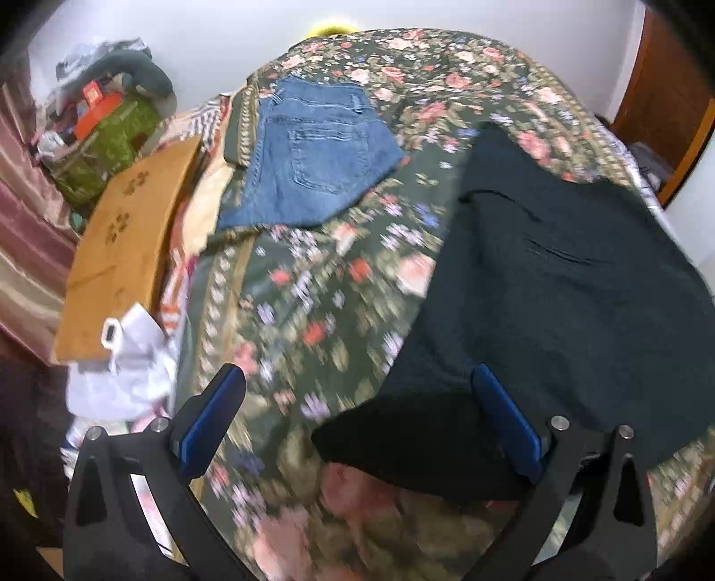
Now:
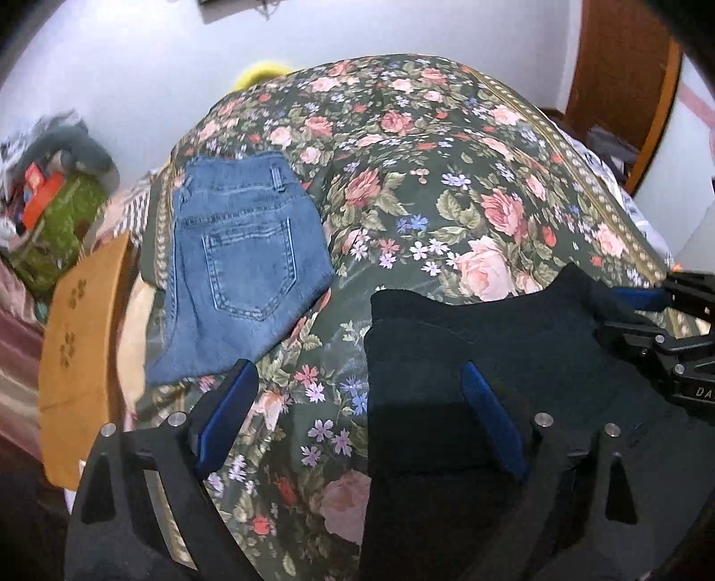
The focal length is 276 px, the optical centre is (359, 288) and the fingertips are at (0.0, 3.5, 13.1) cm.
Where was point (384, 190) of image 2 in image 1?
[451, 110]
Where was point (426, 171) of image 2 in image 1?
[481, 108]
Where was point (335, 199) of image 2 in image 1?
[408, 119]
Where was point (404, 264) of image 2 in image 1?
[462, 152]
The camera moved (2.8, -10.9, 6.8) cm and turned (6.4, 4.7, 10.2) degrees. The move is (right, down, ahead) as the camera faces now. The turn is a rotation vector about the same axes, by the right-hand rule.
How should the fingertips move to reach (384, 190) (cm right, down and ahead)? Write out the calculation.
Match in image 1: (451, 110)
Lens distortion: too large to triangulate
Depth ≈ 22.5 cm
Right of the camera ≈ 2.2 cm
Down from the camera ≈ -8.4 cm
From the fingertips = (right, down, depth) − fingertips = (2.2, -8.4, 22.5) − (0.0, 3.5, 13.1) = (2.2, -11.9, 9.4) cm
Between the fingers? no
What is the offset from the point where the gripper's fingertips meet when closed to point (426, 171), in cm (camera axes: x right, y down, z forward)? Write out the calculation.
Match in image 1: (481, 108)
Lens distortion: too large to triangulate
Depth ≈ 24.0 cm
Right of the camera ≈ 6.4 cm
Down from the camera ≈ -11.1 cm
From the fingertips = (right, down, depth) − fingertips = (6.4, -11.1, 24.0) − (0.0, 3.5, 13.1) = (6.4, -14.6, 10.9) cm
Between the fingers? no
